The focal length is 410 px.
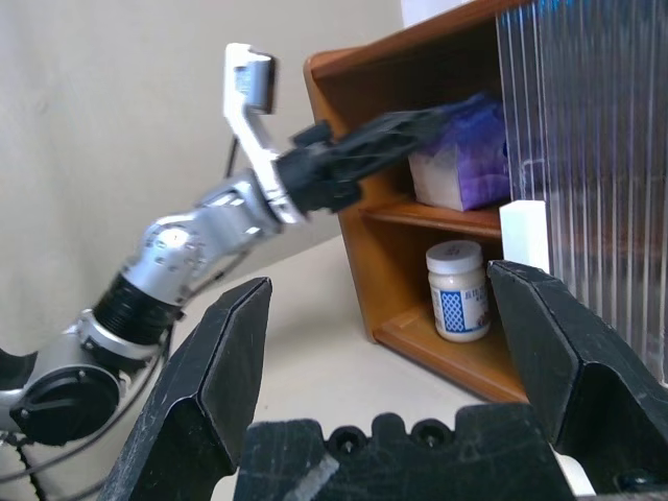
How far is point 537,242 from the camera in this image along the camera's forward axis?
0.835 feet

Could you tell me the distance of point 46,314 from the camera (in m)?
0.772

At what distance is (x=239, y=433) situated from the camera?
0.258ft

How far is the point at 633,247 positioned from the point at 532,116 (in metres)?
0.096

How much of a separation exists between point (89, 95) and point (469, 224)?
76.4 cm

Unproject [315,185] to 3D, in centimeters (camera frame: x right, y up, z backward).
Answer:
(-1.1, 5.1, -31.1)

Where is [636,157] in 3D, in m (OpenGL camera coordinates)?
(0.162, 0.051, -0.211)

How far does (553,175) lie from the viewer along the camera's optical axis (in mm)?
250

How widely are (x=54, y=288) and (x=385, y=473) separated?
899mm

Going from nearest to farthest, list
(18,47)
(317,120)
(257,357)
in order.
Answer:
(257,357) < (317,120) < (18,47)

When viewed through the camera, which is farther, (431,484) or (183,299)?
(183,299)

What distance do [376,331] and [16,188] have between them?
0.707 meters

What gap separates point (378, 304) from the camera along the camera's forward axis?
48.5 centimetres

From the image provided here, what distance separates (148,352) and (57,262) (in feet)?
1.893

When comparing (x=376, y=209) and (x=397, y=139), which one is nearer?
(x=397, y=139)

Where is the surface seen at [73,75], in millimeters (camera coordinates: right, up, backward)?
(-477, 329, -736)

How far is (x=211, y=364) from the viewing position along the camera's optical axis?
7.2 centimetres

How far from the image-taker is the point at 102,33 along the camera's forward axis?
74.6 cm

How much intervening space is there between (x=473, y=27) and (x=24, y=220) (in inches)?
32.37

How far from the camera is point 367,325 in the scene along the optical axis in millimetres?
486

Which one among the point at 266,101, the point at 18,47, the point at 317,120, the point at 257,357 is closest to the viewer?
the point at 257,357

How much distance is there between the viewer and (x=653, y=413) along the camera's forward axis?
2.27 inches

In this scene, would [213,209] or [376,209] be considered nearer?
[213,209]
